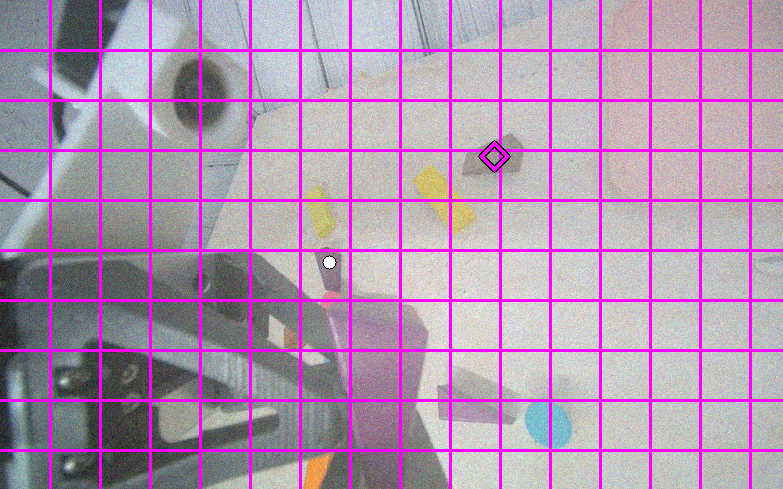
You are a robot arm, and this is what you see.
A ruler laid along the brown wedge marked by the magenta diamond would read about 6.1 centimeters.
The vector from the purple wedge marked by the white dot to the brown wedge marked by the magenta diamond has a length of 23.1 centimeters.
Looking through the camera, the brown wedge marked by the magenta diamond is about 29.4 centimeters away.
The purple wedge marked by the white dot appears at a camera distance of 36.4 centimeters.
